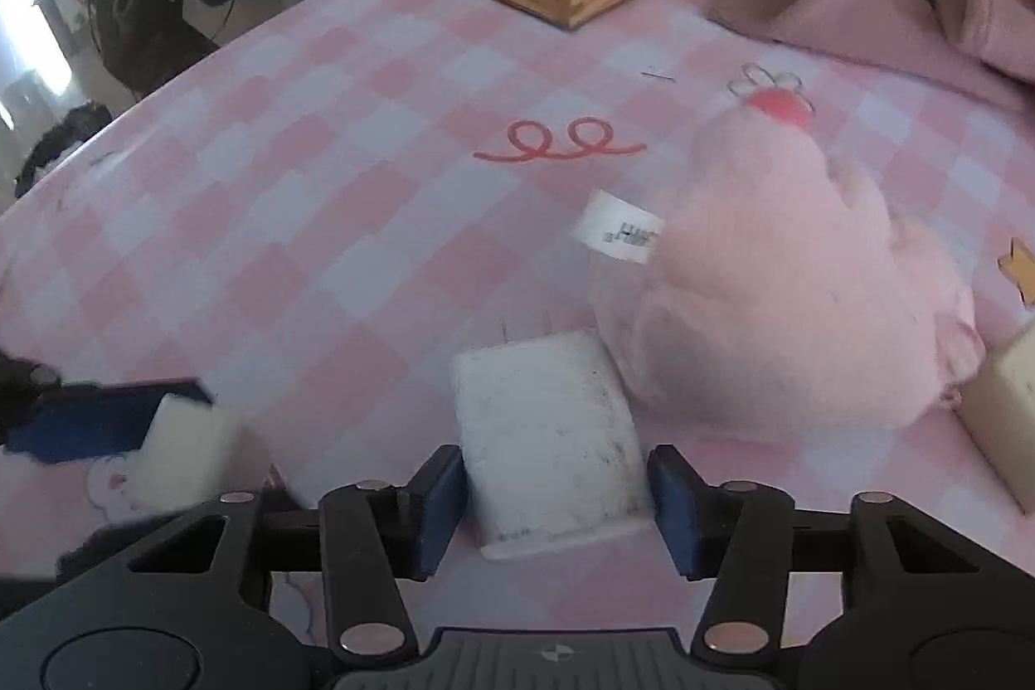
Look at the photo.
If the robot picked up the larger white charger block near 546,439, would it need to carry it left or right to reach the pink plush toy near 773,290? Right.
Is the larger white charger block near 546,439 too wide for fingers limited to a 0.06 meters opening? No.
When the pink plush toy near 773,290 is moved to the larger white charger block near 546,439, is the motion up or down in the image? Down.
